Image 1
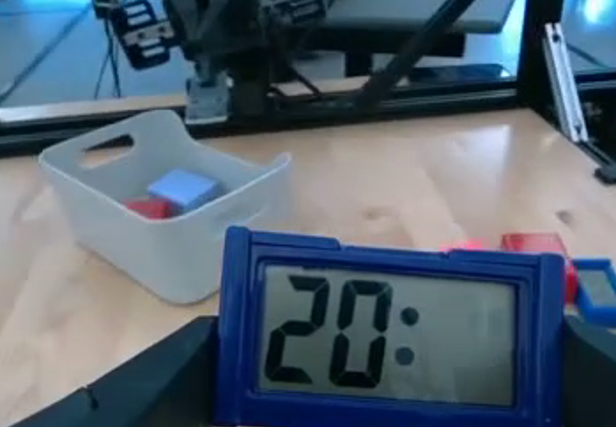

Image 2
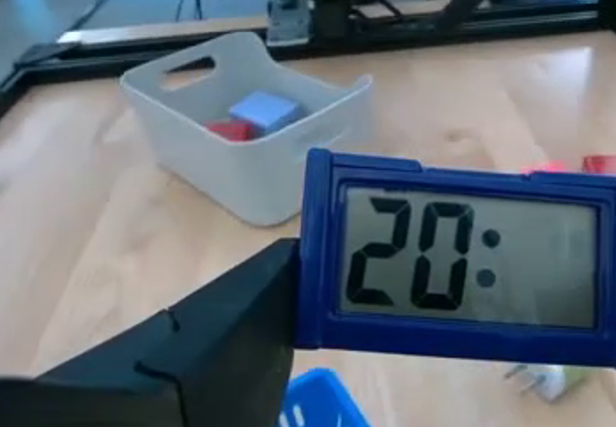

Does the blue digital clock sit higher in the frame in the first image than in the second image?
no
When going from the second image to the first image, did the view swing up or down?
up
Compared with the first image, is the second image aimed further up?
no
